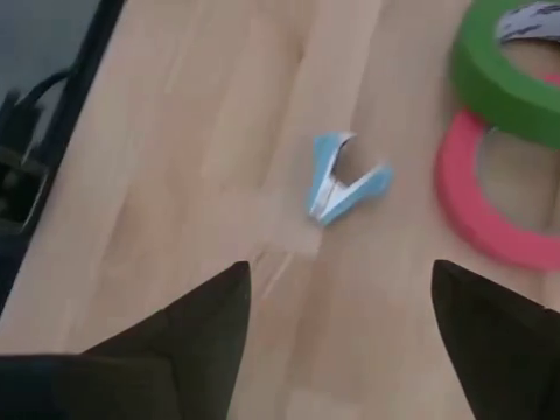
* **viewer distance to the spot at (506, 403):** 7 cm
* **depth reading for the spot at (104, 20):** 30 cm
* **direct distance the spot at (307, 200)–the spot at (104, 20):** 22 cm
